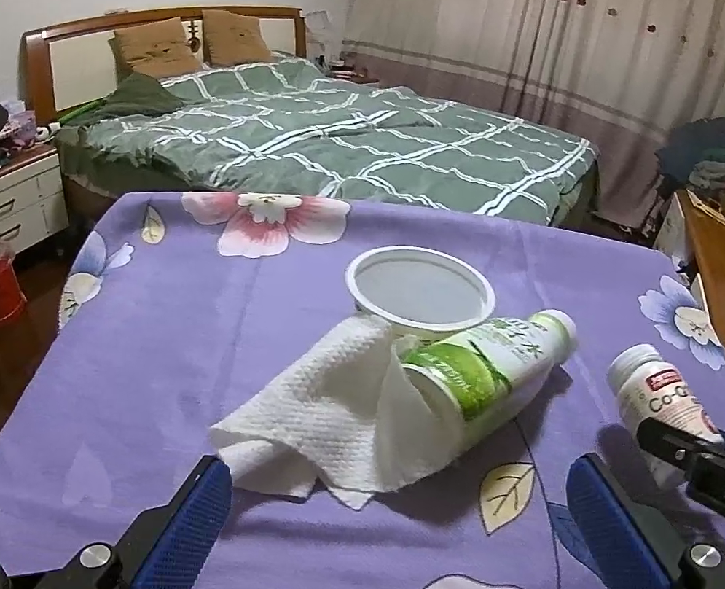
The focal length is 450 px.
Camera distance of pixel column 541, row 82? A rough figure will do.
~9 feet
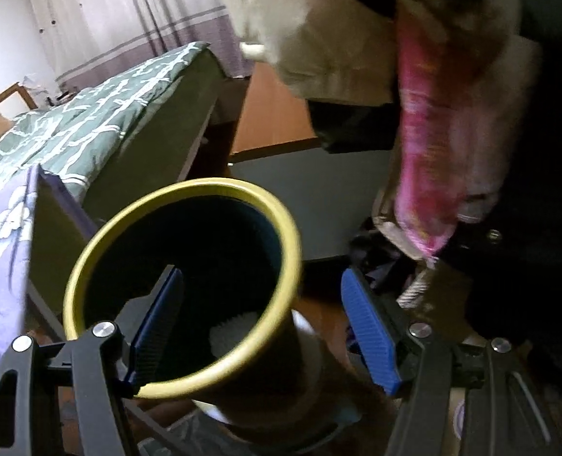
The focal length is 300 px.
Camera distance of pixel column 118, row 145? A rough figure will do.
~3 feet
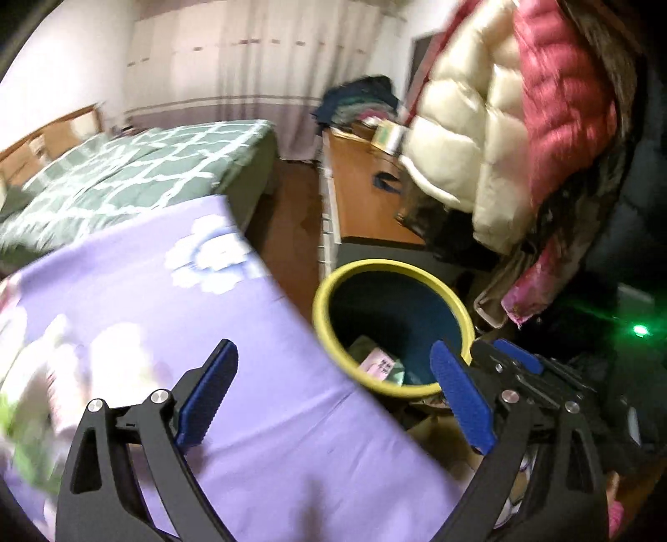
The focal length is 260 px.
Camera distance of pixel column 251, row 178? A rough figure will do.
~4 feet
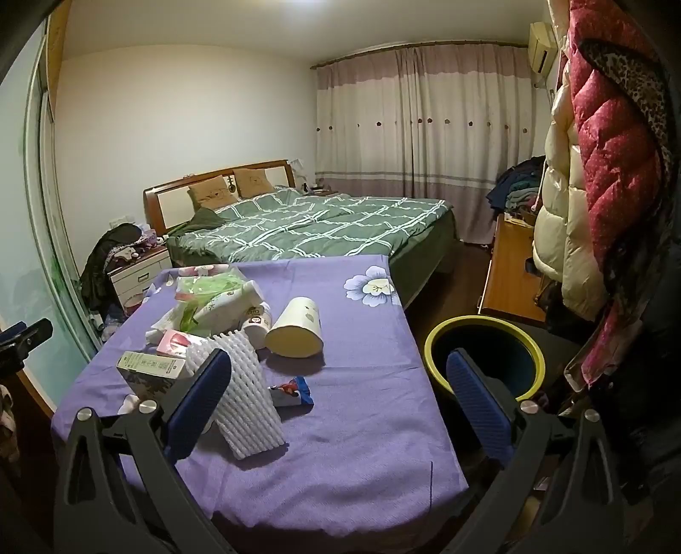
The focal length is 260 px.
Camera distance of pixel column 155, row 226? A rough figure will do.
~7 feet
